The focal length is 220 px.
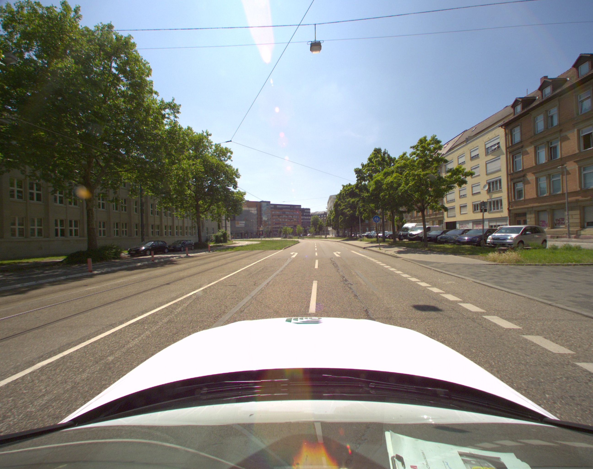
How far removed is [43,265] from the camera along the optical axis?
15033mm

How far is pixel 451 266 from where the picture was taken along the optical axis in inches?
379

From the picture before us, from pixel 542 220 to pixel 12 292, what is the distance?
4072 centimetres

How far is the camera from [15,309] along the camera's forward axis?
495 cm

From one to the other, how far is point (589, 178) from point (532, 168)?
552 cm

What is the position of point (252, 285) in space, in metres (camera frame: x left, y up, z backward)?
(1.44, -1.55, -6.64)

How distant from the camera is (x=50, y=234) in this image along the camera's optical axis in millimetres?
22804

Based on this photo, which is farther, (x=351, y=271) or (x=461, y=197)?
(x=461, y=197)

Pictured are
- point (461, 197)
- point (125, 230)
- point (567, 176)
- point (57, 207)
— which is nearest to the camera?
point (567, 176)

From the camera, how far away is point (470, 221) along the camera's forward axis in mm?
36099

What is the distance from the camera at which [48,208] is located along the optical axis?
22.7 metres

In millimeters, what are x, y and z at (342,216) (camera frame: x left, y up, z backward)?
(-9093, 3447, -47853)

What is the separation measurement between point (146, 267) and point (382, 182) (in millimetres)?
16990

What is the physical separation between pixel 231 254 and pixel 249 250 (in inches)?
141

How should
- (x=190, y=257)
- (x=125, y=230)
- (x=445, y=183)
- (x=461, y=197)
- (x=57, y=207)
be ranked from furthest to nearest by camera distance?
(x=461, y=197) > (x=125, y=230) > (x=57, y=207) > (x=190, y=257) > (x=445, y=183)

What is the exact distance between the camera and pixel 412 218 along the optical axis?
5635cm

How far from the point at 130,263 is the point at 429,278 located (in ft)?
55.4

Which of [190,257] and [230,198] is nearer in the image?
[190,257]

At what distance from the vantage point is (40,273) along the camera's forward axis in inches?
452

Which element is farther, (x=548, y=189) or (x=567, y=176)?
(x=548, y=189)

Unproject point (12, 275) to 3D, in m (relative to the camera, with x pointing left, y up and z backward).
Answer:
(15.22, -2.18, -11.70)

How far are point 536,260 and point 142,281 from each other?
1578 centimetres

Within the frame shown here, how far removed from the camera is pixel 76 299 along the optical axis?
226 inches
